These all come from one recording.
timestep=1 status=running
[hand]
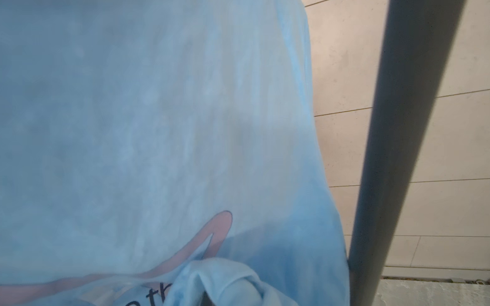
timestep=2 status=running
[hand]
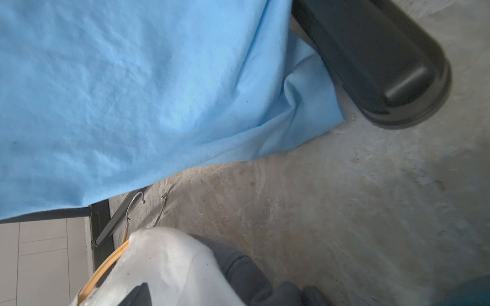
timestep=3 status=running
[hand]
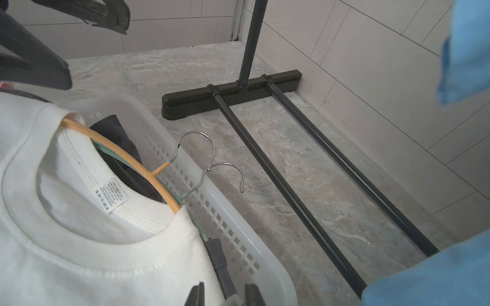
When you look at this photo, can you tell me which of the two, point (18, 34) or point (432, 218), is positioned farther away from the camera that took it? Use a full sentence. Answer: Of point (18, 34) and point (432, 218), the camera is farther from point (432, 218).
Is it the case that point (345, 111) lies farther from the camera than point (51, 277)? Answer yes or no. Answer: Yes
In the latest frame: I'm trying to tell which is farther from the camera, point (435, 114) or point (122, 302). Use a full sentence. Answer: Checking point (435, 114) against point (122, 302), the farther from the camera turns out to be point (435, 114).
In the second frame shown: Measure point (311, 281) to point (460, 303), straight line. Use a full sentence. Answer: The straight-line distance between point (311, 281) and point (460, 303) is 10.5 cm.
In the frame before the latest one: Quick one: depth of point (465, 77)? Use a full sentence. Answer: From where the picture was taken, point (465, 77) is about 12.3 cm away.
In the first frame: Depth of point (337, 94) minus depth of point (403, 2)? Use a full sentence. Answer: The additional distance from the camera to point (337, 94), beyond point (403, 2), is 25.4 cm.
